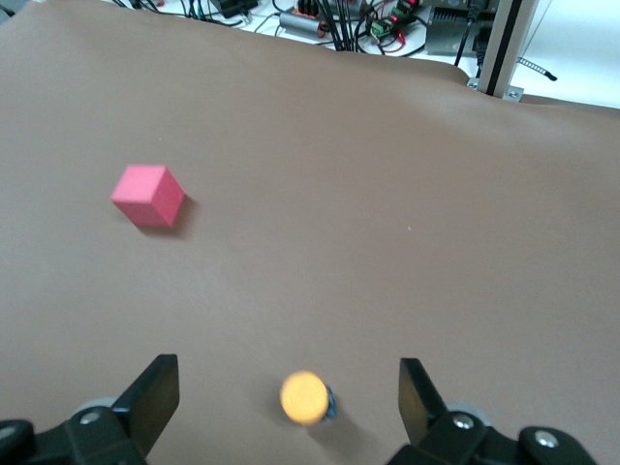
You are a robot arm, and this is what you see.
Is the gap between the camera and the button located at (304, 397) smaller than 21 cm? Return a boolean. false
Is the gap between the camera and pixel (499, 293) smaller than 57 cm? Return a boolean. true
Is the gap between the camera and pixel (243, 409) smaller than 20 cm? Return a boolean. false
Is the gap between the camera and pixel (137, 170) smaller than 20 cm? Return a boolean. false
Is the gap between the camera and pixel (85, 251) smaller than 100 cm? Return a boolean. true
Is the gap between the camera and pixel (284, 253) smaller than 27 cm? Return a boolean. false
